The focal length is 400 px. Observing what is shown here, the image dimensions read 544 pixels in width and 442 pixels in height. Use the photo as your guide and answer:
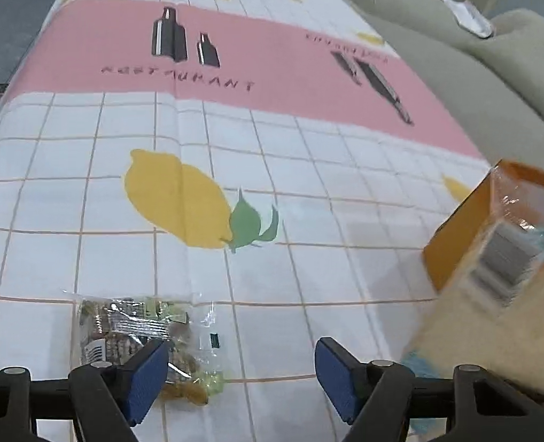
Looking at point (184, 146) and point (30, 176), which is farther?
point (184, 146)

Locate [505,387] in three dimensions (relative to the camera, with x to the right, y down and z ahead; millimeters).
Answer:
(58, 39, 80)

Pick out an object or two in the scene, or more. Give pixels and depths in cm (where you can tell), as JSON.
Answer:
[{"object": "pink band", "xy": [239, 50]}, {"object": "box", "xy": [463, 231], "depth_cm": 27.9}, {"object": "beige sofa", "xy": [506, 54], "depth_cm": 90.3}]

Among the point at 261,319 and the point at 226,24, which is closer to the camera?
the point at 261,319

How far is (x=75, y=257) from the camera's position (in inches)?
8.64

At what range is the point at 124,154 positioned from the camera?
288mm

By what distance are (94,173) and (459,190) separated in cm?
38.1

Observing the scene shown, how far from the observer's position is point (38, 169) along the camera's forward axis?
254 millimetres

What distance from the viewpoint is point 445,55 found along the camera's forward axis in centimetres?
86.2

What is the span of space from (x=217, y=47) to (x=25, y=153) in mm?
286

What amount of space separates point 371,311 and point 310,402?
0.276 feet

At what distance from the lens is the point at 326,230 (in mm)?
305

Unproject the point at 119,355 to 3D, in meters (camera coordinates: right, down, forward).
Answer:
(-0.069, 0.061, 0.166)

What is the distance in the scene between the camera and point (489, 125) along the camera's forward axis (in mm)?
634

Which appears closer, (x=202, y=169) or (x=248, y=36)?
(x=202, y=169)

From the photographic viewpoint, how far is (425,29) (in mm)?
996

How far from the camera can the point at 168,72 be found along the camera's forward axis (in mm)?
386

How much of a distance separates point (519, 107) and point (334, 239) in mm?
791
